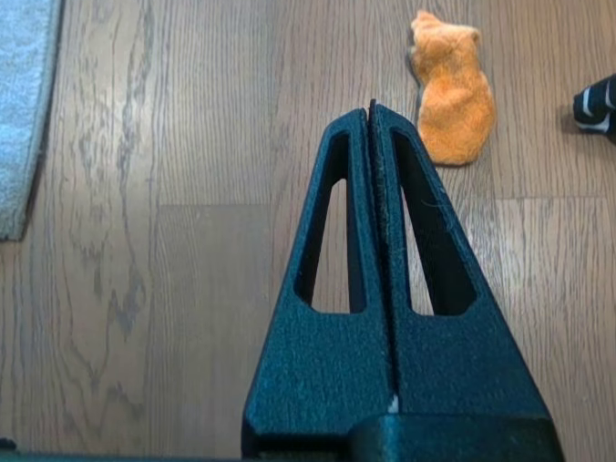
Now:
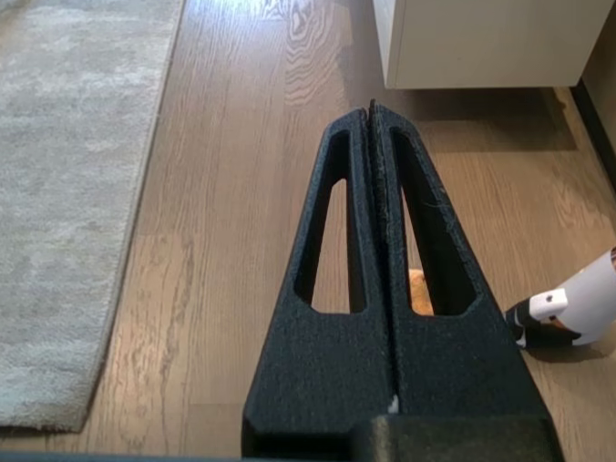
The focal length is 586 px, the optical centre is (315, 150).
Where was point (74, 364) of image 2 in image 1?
[1, 156]
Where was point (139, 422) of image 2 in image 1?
[95, 227]
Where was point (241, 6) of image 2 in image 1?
out of view
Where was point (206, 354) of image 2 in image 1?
[176, 142]
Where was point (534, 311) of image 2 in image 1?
out of view
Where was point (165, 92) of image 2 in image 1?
out of view
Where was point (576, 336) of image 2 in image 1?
out of view
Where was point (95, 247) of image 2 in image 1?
out of view
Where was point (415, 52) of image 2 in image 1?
out of view
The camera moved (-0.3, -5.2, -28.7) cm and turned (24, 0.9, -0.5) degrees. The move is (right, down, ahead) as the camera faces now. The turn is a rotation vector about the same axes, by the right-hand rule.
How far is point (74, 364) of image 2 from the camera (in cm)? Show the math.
Match in image 1: (1, 156)
Lens distortion: small
Corrected for the turn = (1, 156) rotated by (-24, -0.9, 0.5) degrees = (-44, 416)
Parallax in x = -44 - 74 = -118 px
Pixels from centre = -44 - 315 = -359 px
Depth = (focal length * move right - pixels from centre * move ahead) / parallax = (586 * (-0.3) - (-359) * (-28.7)) / (-118) = (-175.8 - 10303.3) / (-118) = -10479.1 / (-118) = 88.8 cm
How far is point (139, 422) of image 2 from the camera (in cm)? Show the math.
Match in image 1: (95, 227)
Lens distortion: small
Corrected for the turn = (95, 227) rotated by (-24, -0.9, 0.5) degrees = (46, 508)
Parallax in x = 46 - 139 = -93 px
Pixels from centre = 46 - 315 = -269 px
Depth = (focal length * move right - pixels from centre * move ahead) / parallax = (586 * (-0.3) - (-269) * (-28.7)) / (-93) = (-175.8 - 7720.3) / (-93) = -7896.1 / (-93) = 84.9 cm
